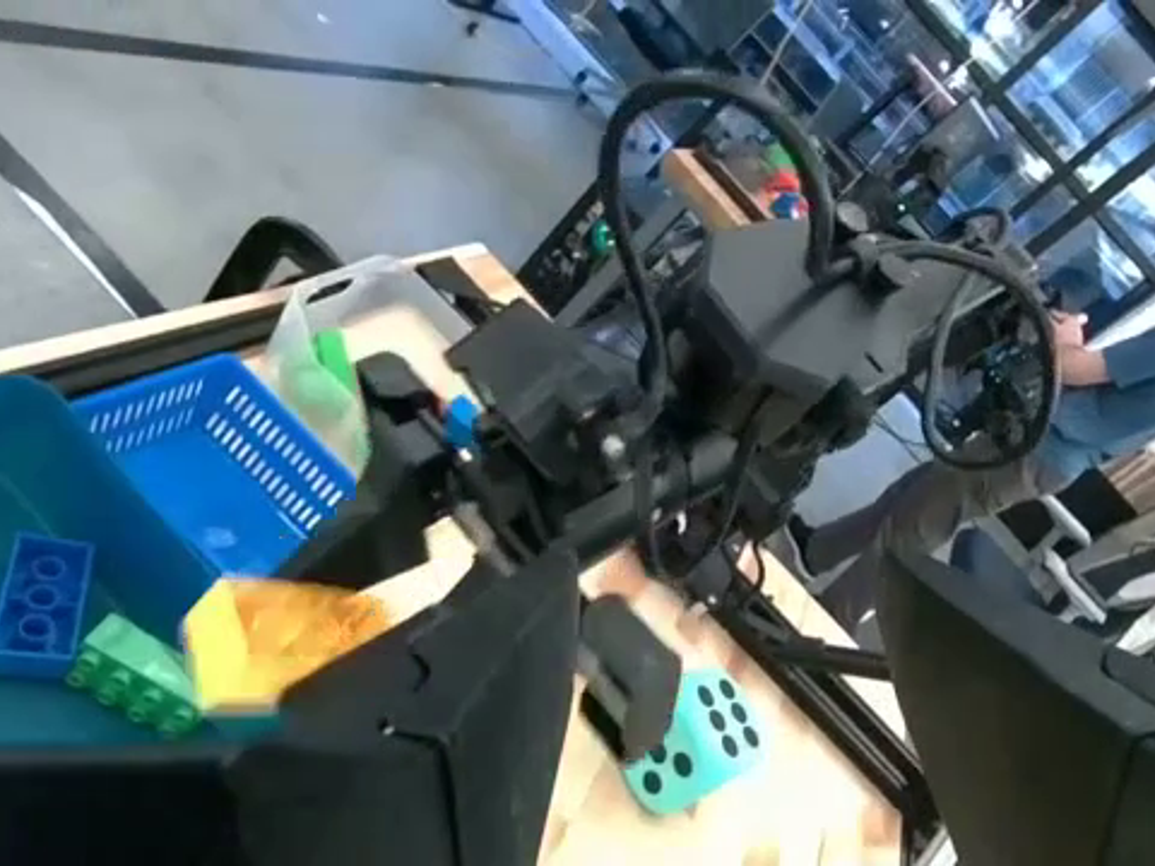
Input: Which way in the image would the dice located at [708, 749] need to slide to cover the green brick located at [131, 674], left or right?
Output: Left.
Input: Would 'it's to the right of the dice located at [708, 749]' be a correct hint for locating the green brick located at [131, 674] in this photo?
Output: No.
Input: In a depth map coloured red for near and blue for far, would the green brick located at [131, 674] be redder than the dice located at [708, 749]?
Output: Yes.
